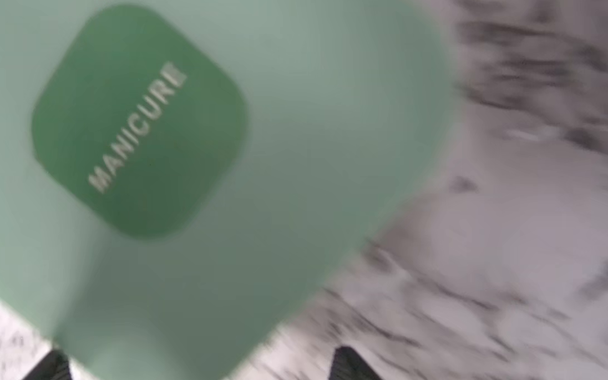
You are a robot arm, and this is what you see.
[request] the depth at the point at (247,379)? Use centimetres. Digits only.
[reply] 13
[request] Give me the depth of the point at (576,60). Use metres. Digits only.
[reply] 0.12
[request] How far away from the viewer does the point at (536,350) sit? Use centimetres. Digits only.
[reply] 14
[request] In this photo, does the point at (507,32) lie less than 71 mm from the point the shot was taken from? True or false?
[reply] False.
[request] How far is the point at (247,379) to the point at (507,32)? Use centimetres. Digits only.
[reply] 12
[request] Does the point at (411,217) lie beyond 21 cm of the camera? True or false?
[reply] False.
